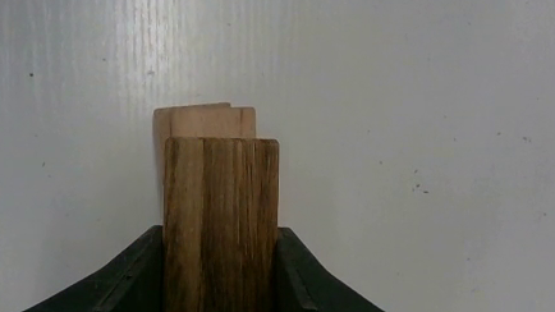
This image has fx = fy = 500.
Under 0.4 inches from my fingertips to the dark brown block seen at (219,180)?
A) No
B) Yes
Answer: A
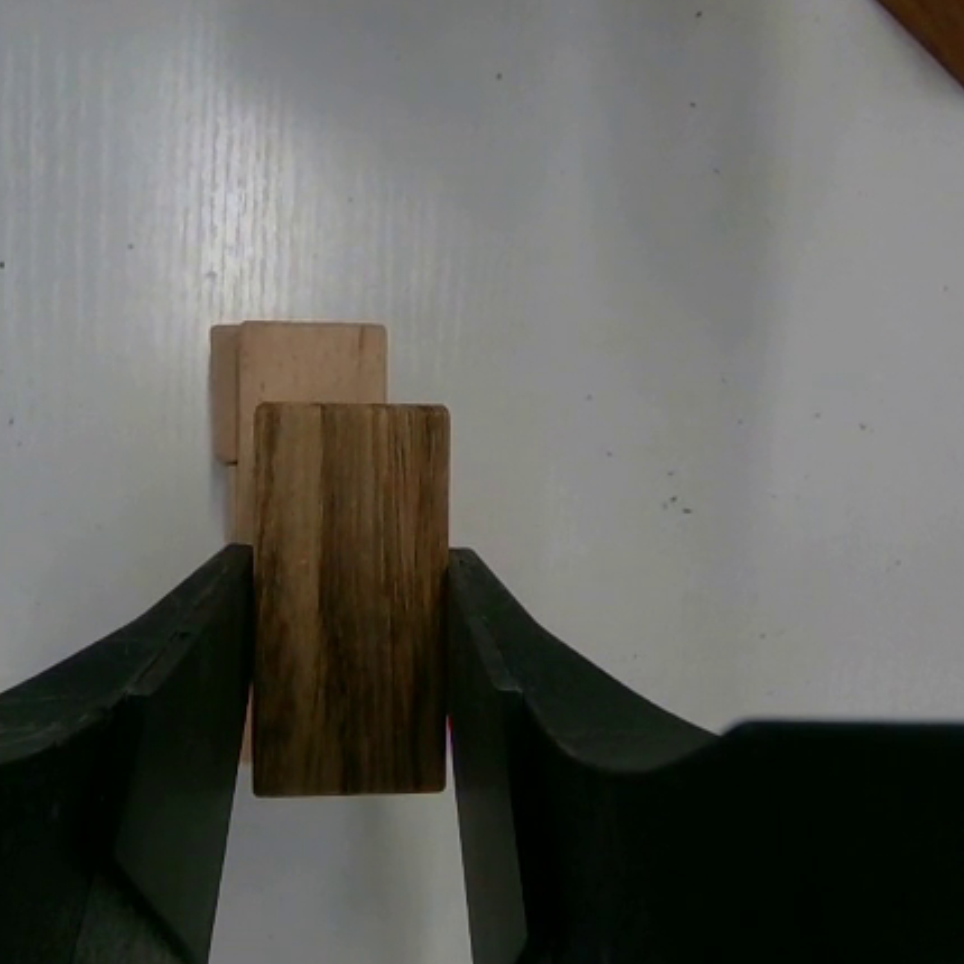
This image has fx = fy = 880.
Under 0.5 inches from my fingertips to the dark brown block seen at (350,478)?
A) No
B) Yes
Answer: A
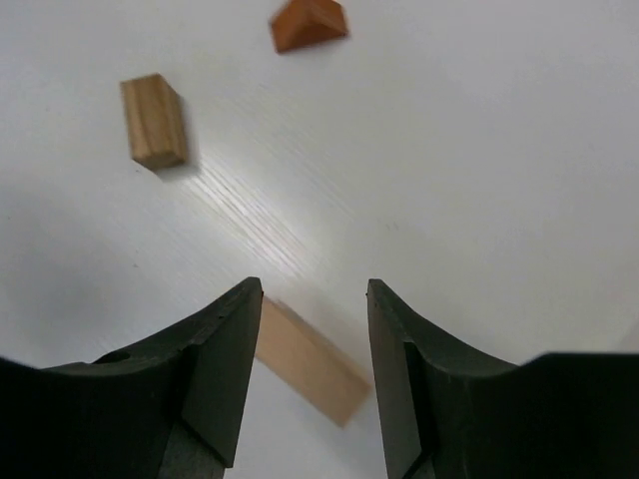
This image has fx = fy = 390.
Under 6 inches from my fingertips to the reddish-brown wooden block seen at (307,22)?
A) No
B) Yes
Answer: A
